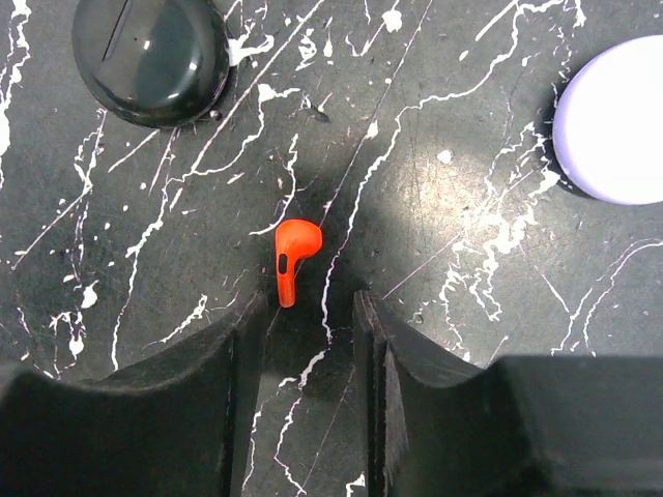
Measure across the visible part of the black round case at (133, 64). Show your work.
True span: about 4.7 cm
Endpoints: (77, 64), (228, 64)
Apparent span = 228 - 77 = 151 px
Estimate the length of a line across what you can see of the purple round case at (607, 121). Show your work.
True span: about 4.5 cm
Endpoints: (607, 50), (607, 201)
Apparent span = 201 - 50 = 151 px
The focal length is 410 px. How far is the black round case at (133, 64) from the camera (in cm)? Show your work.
Distance from the camera = focal length * true span / apparent span = 410 * 4.7 / 151 = 12.8 cm
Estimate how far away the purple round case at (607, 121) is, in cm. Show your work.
Distance from the camera = focal length * true span / apparent span = 410 * 4.5 / 151 = 12.2 cm
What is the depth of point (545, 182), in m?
0.14
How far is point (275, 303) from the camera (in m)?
0.16
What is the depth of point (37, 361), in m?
0.17
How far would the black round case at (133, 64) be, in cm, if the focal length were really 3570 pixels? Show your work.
Distance from the camera = focal length * true span / apparent span = 3570 * 4.7 / 151 = 111.1 cm
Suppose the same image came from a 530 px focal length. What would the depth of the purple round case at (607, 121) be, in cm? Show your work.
Distance from the camera = focal length * true span / apparent span = 530 * 4.5 / 151 = 15.8 cm
